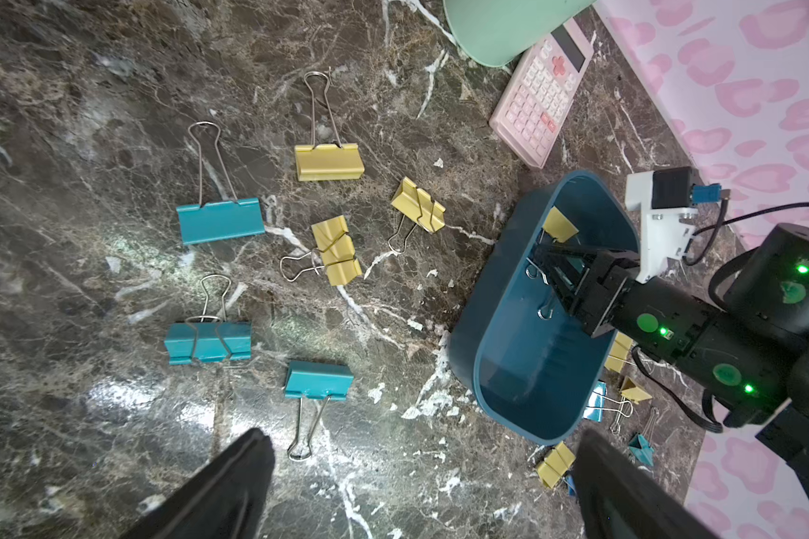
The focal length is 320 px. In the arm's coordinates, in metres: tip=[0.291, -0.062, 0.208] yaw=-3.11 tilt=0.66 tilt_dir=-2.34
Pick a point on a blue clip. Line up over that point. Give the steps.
Blue clip: at (225, 219)
Where the gripper would land: (308, 325)
Offset right in the image ≈ -0.057 m
Offset up in the image ≈ 0.079 m
Image right, in the arm's axes = (cos(yaw), sin(yaw)) = (cos(-3.11), sin(-3.11)) = (-1.000, -0.032)
Image up, in the arm's axes = (-sin(yaw), cos(yaw)) = (0.032, -1.000)
Move = offset right · image right + offset up · image up = -0.057 · (-1.000, -0.032) + 0.079 · (0.032, -1.000) = (0.060, -0.077) m
Goal = tip + move = (0.291, -0.062) + (0.060, -0.077) = (0.351, -0.139) m
Distance to move = √(0.060² + (-0.077)²) = 0.098 m
Lined up before the move (within 0.02 m)? 0.098 ≥ 0.02, so no
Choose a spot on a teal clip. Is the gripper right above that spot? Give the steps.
Teal clip: at (216, 341)
Where the gripper would land: (308, 325)
Offset right in the image ≈ -0.064 m
Offset up in the image ≈ -0.001 m
Image right, in the arm's axes = (cos(yaw), sin(yaw)) = (cos(-3.11), sin(-3.11)) = (-1.000, -0.032)
Image up, in the arm's axes = (-sin(yaw), cos(yaw)) = (0.032, -1.000)
Move = offset right · image right + offset up · image up = -0.064 · (-1.000, -0.032) + (-0.001) · (0.032, -1.000) = (0.064, 0.003) m
Goal = tip + move = (0.291, -0.062) + (0.064, 0.003) = (0.355, -0.059) m
Distance to move = √(0.064² + 0.003²) = 0.064 m
Lined up (within 0.02 m)? 0.064 ≥ 0.02, so no
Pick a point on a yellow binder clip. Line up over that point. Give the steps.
Yellow binder clip: at (325, 162)
Where the gripper would land: (308, 325)
Offset right in the image ≈ 0.012 m
Offset up in the image ≈ 0.124 m
Image right, in the arm's axes = (cos(yaw), sin(yaw)) = (cos(-3.11), sin(-3.11)) = (-1.000, -0.032)
Image up, in the arm's axes = (-sin(yaw), cos(yaw)) = (0.032, -1.000)
Move = offset right · image right + offset up · image up = 0.012 · (-1.000, -0.032) + 0.124 · (0.032, -1.000) = (-0.008, -0.124) m
Goal = tip + move = (0.291, -0.062) + (-0.008, -0.124) = (0.283, -0.186) m
Distance to move = √((-0.008)² + (-0.124)²) = 0.124 m
Lined up before the move (within 0.02 m)? 0.124 ≥ 0.02, so no
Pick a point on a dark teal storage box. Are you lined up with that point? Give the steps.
Dark teal storage box: at (530, 364)
Where the gripper would land: (308, 325)
Offset right in the image ≈ 0.253 m
Offset up in the image ≈ -0.070 m
Image right, in the arm's axes = (cos(yaw), sin(yaw)) = (cos(-3.11), sin(-3.11)) = (-1.000, -0.032)
Image up, in the arm's axes = (-sin(yaw), cos(yaw)) = (0.032, -1.000)
Move = offset right · image right + offset up · image up = 0.253 · (-1.000, -0.032) + (-0.070) · (0.032, -1.000) = (-0.255, 0.062) m
Goal = tip + move = (0.291, -0.062) + (-0.255, 0.062) = (0.036, 0.000) m
Distance to move = √((-0.255)² + 0.062²) = 0.262 m
Lined up (within 0.02 m)? 0.262 ≥ 0.02, so no
